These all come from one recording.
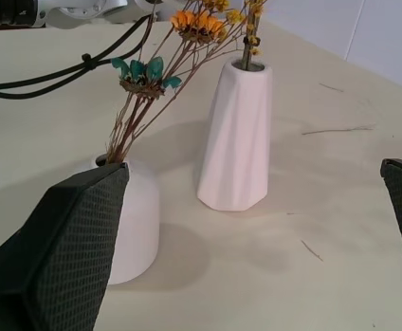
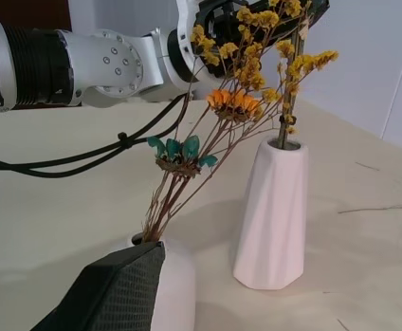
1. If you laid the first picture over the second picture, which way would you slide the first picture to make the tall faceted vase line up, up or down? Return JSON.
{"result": "down"}
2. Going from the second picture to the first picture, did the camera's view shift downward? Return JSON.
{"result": "yes"}
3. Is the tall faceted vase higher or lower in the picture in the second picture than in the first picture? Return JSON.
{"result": "lower"}
